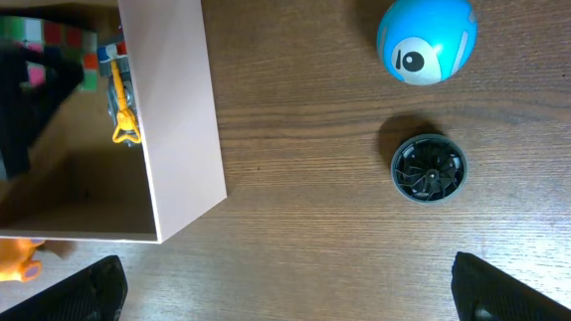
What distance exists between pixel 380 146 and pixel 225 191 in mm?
148

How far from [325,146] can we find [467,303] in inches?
7.73

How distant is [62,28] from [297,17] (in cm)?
20.5

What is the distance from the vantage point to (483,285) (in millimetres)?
79

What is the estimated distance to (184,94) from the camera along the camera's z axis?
0.821ft

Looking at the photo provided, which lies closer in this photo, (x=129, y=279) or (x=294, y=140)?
(x=294, y=140)

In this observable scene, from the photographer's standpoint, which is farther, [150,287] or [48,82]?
[150,287]

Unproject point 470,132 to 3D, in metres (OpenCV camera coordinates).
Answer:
(0.140, -0.021, 0.246)

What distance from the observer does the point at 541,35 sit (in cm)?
22.2

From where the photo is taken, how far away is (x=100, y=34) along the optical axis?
0.31 meters

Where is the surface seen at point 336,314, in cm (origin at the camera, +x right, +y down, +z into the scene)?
(4.8, 14.5, 30.7)

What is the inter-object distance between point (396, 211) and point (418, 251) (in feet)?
0.13

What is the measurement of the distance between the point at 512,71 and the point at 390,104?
8.6cm

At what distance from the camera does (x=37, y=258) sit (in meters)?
0.40

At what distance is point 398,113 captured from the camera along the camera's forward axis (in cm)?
25.6

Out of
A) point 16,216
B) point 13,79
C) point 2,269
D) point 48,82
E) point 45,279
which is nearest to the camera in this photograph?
point 13,79

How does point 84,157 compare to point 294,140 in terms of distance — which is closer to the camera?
point 294,140

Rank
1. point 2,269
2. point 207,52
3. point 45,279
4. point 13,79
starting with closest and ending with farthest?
point 13,79 → point 207,52 → point 2,269 → point 45,279

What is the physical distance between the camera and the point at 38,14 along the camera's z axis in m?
0.27

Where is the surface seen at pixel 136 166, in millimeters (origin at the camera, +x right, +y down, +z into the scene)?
(-153, 6, 329)

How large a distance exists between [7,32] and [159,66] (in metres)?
0.16

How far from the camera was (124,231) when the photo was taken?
248 mm

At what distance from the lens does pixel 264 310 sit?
32.6cm
